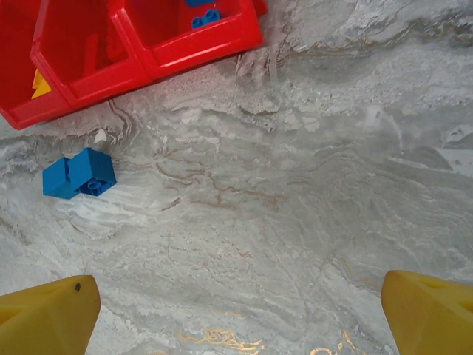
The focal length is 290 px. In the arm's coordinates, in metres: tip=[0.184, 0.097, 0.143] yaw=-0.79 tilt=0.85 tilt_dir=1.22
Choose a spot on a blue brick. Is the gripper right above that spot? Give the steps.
Blue brick: pixel (56, 181)
Going straight down, the gripper lands at: (321, 275)
Offset right in the image ~ -0.267 m
Offset up in the image ~ 0.100 m
Image right, in the arm's axes = (cos(yaw), sin(yaw)) = (cos(-0.79), sin(-0.79)) = (0.704, -0.710)
Image up, in the arm's axes = (-sin(yaw), cos(yaw)) = (0.710, 0.704)
Move = offset right * image right + offset up * image up = -0.267 * (0.704, -0.710) + 0.100 * (0.710, 0.704) = (-0.117, 0.260) m
Goal = tip + move = (0.184, 0.097) + (-0.117, 0.260) = (0.067, 0.357) m
Length of the move = sqrt((-0.117)**2 + 0.260**2) = 0.285 m
Lined up (within 0.02 m)? 0.285 >= 0.02, so no
